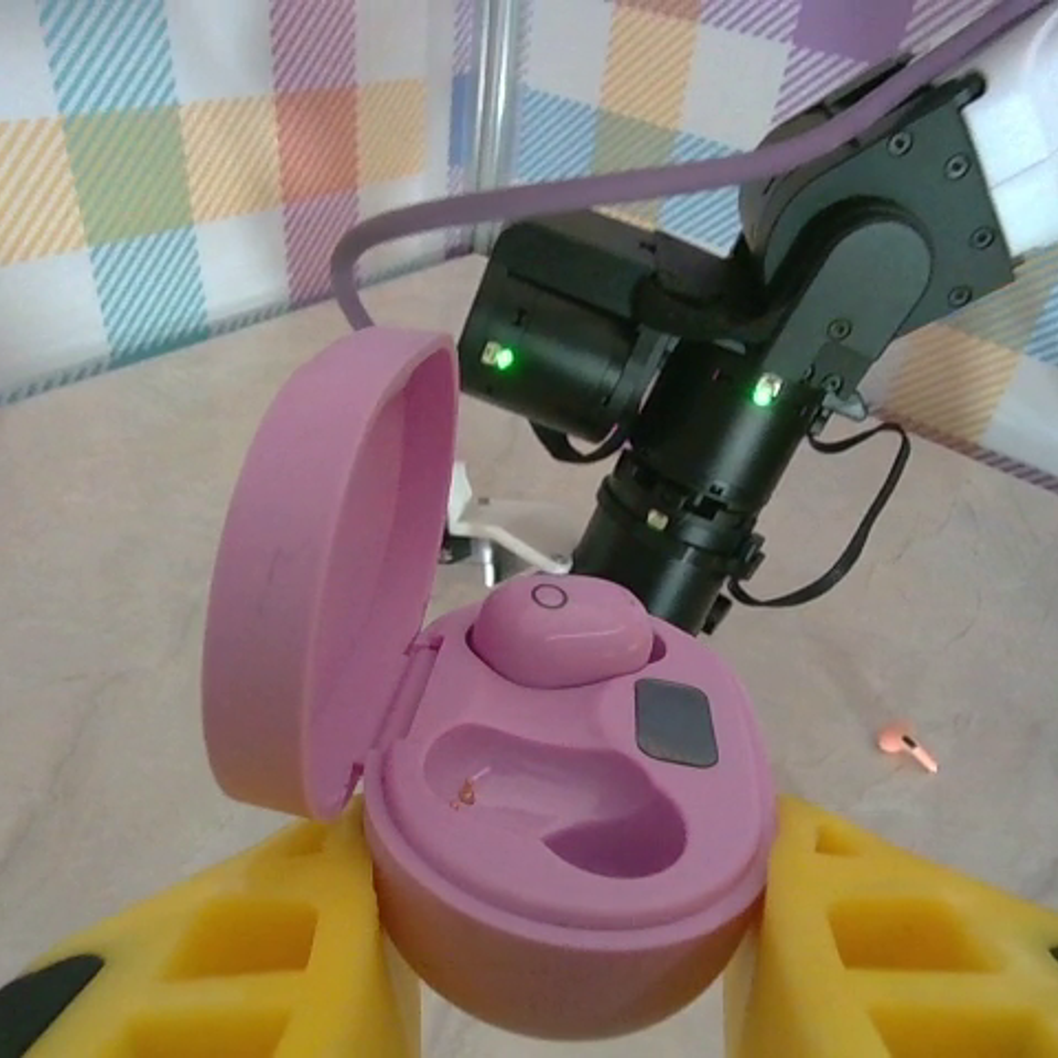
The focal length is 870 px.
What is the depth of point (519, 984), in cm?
6.8
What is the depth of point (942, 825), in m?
0.41
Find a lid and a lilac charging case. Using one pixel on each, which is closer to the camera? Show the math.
Lid: pixel (336, 523), depth ≈ 5.8 cm
Lilac charging case: pixel (556, 748), depth ≈ 8.5 cm
Compare the depths: 5.8 < 8.5
Closer: lid
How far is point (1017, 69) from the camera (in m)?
0.22
